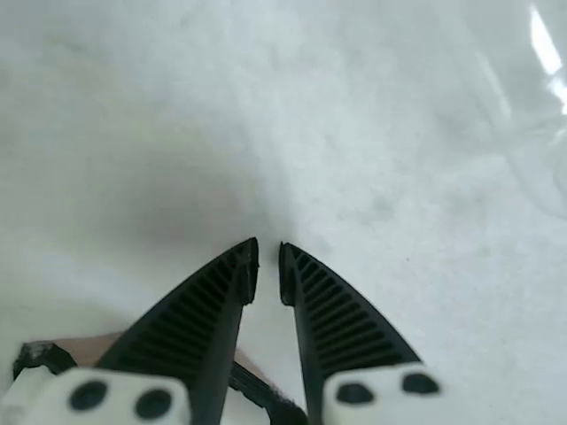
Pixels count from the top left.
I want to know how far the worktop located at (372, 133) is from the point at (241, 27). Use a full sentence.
The estimated distance from the point at (241, 27) to the worktop located at (372, 133) is 2.1 in.

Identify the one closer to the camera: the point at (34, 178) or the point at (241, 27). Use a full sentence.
For the point at (34, 178) versus the point at (241, 27), closer to the camera is the point at (241, 27).

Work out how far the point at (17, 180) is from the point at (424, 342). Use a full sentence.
The straight-line distance between the point at (17, 180) and the point at (424, 342) is 6.8 in.

